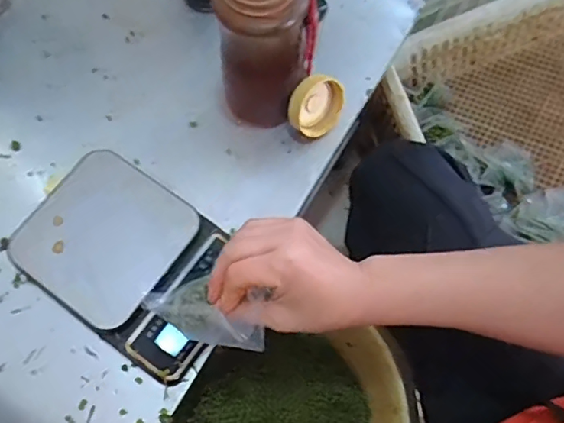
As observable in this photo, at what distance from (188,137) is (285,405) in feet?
1.190

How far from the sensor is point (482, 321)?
1.337ft

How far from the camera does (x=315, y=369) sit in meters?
0.693

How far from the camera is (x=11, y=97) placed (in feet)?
2.012

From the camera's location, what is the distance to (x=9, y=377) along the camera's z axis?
50.9 cm

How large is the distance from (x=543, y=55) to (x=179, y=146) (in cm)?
66.6

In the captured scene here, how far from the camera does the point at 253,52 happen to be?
21.27 inches

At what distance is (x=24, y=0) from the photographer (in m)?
0.660

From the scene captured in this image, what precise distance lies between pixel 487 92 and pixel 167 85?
1.894 feet

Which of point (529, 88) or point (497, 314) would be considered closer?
point (497, 314)

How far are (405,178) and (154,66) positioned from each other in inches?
12.71

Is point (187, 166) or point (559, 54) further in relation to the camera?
point (559, 54)

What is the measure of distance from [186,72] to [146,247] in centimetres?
23.1

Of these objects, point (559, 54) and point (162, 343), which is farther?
point (559, 54)

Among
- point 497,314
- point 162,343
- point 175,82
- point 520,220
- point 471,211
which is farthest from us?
point 520,220

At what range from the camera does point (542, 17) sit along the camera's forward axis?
2.831 ft

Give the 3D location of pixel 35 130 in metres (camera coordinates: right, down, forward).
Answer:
(-0.286, -0.094, 0.601)

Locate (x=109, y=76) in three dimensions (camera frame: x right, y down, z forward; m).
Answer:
(-0.208, -0.163, 0.629)

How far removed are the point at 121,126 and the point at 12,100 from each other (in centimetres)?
13.7

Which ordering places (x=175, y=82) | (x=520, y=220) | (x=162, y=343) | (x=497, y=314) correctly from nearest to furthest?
1. (x=497, y=314)
2. (x=162, y=343)
3. (x=175, y=82)
4. (x=520, y=220)

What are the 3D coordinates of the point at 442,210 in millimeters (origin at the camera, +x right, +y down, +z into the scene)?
(164, -1, 549)

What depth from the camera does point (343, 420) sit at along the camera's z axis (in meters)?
0.679

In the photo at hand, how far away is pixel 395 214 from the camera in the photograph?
0.576 metres
